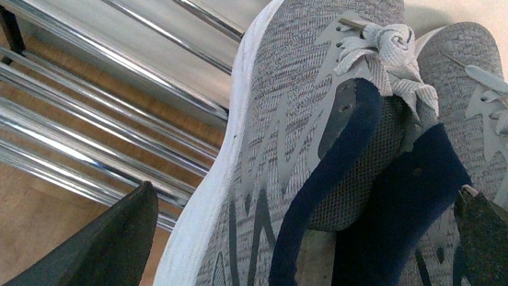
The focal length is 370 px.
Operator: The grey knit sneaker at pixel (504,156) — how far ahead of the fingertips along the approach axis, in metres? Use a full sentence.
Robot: Along where the gripper points, the separation between its tips and the grey knit sneaker at pixel (504,156) is 0.088 metres.
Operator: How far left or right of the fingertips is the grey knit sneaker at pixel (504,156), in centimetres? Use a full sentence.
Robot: For the fingers to line up with the grey knit sneaker at pixel (504,156), the hand should shift 12.2 centimetres to the right.
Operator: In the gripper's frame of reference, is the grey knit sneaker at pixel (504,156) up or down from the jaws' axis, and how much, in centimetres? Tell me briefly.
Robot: It's 5.1 centimetres down.
